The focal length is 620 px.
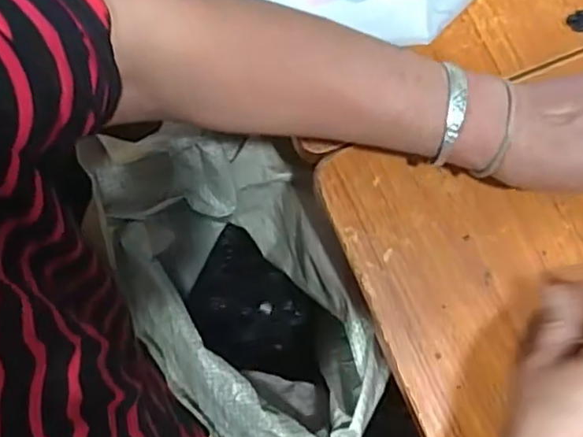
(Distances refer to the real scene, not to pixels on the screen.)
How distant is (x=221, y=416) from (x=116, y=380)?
0.171 m

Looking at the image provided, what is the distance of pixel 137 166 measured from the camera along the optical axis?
57.5 cm

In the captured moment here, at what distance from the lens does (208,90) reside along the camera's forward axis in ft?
1.106

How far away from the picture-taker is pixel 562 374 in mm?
316

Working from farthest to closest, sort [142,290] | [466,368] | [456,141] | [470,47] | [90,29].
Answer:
[142,290], [470,47], [466,368], [456,141], [90,29]

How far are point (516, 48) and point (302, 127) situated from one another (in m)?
0.201

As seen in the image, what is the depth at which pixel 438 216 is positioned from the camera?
43.2 centimetres

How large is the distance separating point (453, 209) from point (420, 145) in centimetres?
8.3

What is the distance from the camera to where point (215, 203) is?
0.579 meters

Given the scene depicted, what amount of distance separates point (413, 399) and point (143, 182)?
0.319 meters

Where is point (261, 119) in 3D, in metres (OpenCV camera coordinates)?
(-0.017, -0.057, 0.356)

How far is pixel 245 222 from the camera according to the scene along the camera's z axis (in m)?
0.658

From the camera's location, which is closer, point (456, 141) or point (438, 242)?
point (456, 141)

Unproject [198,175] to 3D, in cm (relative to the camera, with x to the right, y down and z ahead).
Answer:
(-8.4, -3.9, 57.0)

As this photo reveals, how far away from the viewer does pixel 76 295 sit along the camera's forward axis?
0.360 m

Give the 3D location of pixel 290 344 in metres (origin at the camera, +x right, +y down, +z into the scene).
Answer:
(-0.001, 0.153, 0.750)

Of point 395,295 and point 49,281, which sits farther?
point 395,295

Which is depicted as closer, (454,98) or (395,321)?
(454,98)

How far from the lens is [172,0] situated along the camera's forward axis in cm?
31.4

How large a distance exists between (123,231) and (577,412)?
1.250 ft

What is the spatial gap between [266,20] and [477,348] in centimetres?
25.2

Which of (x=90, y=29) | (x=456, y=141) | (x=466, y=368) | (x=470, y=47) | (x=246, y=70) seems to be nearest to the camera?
(x=90, y=29)

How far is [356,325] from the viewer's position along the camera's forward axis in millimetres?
498
